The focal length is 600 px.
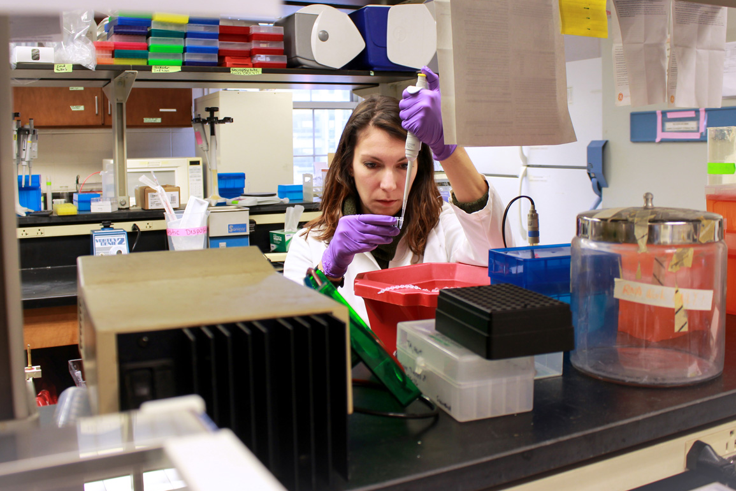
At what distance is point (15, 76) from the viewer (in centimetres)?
284

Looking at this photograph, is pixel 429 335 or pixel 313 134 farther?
pixel 313 134

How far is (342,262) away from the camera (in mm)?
1862

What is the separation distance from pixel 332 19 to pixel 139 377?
9.31 ft

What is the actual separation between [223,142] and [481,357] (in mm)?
4198

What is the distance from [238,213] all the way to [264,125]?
1.86m

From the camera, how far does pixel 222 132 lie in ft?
15.4

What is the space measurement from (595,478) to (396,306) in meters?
0.45

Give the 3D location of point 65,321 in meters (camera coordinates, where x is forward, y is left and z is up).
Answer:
(2.52, 1.27, -0.32)

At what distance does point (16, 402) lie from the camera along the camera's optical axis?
0.62 metres

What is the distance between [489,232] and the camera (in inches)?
70.2

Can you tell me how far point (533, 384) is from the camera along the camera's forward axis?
2.67ft

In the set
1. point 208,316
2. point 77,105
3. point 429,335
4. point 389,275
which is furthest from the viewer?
point 77,105

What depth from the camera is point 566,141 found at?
1157mm

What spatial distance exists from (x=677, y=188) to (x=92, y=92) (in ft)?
14.2

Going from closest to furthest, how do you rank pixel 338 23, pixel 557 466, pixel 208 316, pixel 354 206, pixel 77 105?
pixel 208 316, pixel 557 466, pixel 354 206, pixel 338 23, pixel 77 105

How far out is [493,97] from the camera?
1058 mm

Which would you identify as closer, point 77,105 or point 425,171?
point 425,171

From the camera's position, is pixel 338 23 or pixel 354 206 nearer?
pixel 354 206

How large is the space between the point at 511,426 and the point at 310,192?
10.2 ft

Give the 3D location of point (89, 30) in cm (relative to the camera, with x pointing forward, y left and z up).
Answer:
(296, 137, 106)

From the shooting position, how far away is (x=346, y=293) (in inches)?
77.2

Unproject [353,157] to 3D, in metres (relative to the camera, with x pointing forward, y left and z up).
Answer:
(2.09, 0.05, 0.30)
